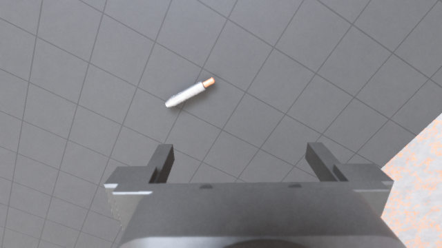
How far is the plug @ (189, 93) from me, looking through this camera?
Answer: Approximately 19.6cm.
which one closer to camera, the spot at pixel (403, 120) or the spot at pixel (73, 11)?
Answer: The spot at pixel (73, 11).
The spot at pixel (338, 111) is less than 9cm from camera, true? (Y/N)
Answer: N.
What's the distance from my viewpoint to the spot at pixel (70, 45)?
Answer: Looks like 18.9cm.
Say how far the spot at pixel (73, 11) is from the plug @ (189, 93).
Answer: My estimate is 11.6cm.
